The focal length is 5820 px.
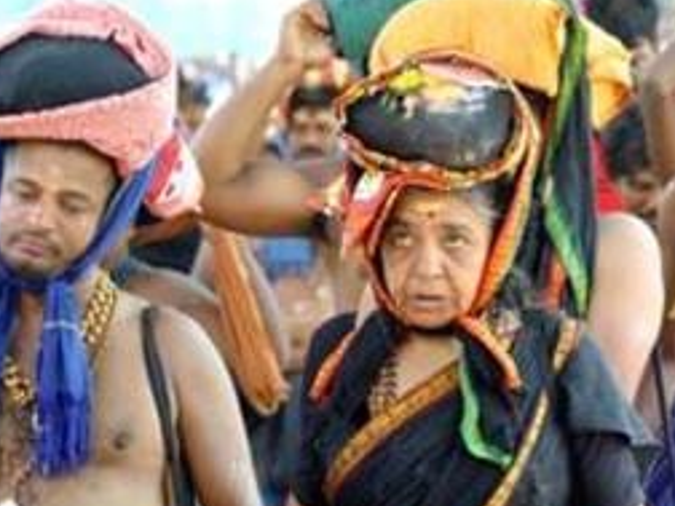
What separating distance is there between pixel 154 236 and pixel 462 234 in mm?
4127

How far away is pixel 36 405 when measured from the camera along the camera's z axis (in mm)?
9342

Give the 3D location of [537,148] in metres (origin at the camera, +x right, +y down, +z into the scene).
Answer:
(0.34, -0.18, 9.88)

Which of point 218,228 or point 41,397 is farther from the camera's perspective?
point 218,228

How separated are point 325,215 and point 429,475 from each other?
2.52m

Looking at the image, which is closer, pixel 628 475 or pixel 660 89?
pixel 628 475

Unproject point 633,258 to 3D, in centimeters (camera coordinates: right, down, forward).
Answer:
(54, 1, 1058)

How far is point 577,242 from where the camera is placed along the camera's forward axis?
1020cm

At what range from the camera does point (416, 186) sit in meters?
9.53

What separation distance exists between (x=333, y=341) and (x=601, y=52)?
1672 millimetres

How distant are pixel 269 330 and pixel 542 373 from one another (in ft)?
12.5

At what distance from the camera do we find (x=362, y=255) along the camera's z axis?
32.1ft

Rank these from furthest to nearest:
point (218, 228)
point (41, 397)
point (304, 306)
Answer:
point (304, 306) > point (218, 228) > point (41, 397)

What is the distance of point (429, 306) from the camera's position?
9.57 metres

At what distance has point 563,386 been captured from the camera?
9611 mm

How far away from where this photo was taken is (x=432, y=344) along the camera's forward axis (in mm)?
9701

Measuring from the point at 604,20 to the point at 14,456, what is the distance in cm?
883

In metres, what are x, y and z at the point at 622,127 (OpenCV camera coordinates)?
(0.76, -0.34, 15.51)

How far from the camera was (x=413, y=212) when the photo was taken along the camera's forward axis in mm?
9576

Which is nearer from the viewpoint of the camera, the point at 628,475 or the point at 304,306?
the point at 628,475

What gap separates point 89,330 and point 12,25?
57 centimetres

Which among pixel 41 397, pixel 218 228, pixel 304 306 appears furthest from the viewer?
pixel 304 306

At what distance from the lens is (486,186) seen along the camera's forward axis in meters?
9.63
